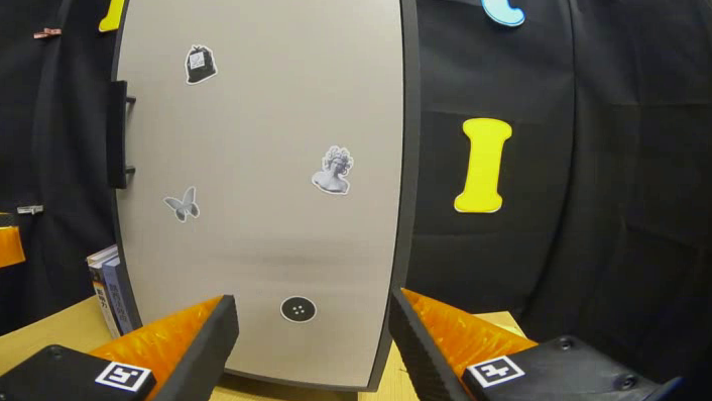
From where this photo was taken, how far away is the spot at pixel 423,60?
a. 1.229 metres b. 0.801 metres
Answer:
b
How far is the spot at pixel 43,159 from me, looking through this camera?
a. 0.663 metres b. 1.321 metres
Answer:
a
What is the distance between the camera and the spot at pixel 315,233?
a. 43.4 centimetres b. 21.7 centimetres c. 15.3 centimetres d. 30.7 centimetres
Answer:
d
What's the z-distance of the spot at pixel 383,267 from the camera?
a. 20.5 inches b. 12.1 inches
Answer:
b
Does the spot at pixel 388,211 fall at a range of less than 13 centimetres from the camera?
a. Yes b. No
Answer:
b
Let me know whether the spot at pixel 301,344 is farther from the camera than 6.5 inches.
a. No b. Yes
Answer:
b
